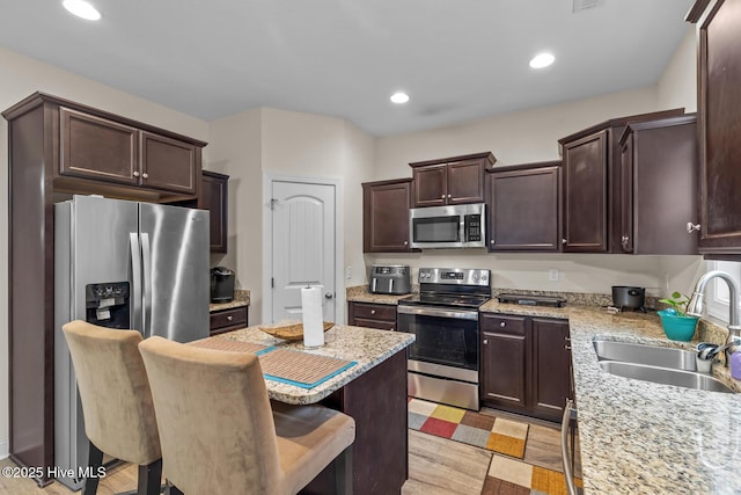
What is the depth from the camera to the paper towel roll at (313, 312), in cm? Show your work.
Opposite edges: (310, 285), (314, 348)
True size across the line of sight ≈ 29.7 cm
Apparent size = √((314 - 310)² + (348 - 285)²) = 63 px
Focal length ≈ 350 px
Depth = focal length × true size / apparent size = 350 × 29.7 / 63 = 165.0 cm
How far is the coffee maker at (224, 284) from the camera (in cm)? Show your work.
Opposite edges: (222, 266), (222, 302)
True size across the line of sight ≈ 34.3 cm
Apparent size = 302 - 266 = 36 px
Depth = focal length × true size / apparent size = 350 × 34.3 / 36 = 333.5 cm
